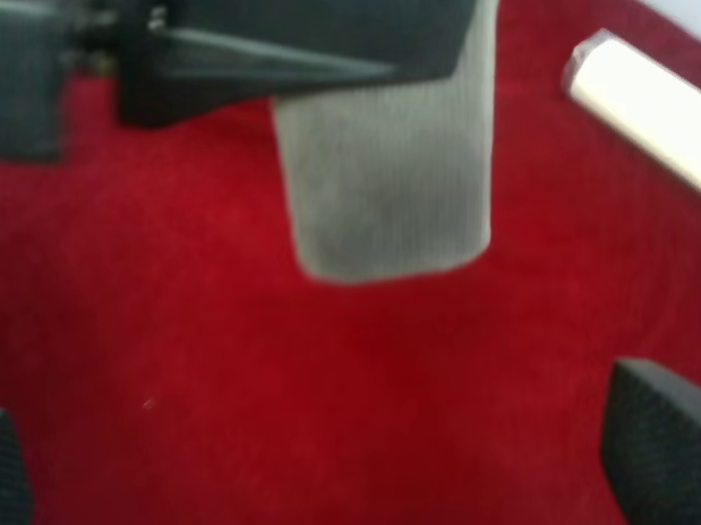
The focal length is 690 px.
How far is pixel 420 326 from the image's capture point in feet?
1.406

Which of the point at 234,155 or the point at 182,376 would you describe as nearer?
the point at 182,376

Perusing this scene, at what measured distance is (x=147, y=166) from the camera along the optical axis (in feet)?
1.716

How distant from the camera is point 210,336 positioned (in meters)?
0.442

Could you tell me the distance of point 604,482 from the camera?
1.210 feet

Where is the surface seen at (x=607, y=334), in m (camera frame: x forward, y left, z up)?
(0.413, -0.153, -0.043)

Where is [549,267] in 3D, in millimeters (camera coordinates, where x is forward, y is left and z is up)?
(440, -127, -3)

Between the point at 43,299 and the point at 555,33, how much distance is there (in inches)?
16.63

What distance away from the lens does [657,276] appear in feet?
1.408

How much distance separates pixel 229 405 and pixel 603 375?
0.220m

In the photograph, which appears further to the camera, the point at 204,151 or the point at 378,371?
the point at 204,151

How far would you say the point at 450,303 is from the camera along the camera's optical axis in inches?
17.10

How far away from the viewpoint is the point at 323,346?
429 millimetres

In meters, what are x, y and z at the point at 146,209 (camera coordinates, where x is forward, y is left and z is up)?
(0.502, 0.145, 0.037)

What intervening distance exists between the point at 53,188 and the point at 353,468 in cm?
30.8

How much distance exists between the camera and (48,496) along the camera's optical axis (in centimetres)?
40.1

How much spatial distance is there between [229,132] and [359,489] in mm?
287

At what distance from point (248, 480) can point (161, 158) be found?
0.836 ft

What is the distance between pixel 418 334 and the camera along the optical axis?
426 millimetres

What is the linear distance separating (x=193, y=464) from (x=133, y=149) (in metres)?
0.252
